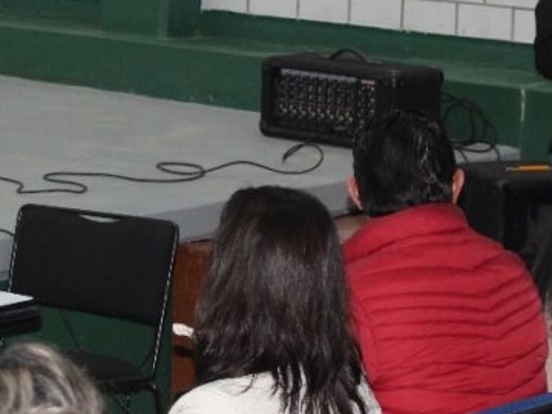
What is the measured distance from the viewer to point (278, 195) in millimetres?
3475

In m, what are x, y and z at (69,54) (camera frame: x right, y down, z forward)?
(-0.84, -0.62, 8.27)

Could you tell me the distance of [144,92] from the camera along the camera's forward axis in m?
8.07

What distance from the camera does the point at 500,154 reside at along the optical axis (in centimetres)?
701

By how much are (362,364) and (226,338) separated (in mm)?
395

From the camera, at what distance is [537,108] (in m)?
7.00

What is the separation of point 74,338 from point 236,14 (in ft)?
9.21

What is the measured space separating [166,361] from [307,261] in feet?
7.64

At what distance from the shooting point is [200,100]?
7914 mm

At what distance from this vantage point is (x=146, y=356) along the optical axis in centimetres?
579

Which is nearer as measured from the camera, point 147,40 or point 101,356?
point 101,356

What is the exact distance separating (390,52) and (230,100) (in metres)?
0.64

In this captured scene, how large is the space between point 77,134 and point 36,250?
197 cm

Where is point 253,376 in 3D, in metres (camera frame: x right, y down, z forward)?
(-0.04, 0.27, 3.27)

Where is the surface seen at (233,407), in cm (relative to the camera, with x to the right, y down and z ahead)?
(-7, 32, 322)

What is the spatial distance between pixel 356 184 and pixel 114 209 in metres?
1.92

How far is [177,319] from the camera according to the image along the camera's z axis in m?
5.72

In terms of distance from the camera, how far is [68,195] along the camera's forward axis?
19.9 ft

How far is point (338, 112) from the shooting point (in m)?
6.92
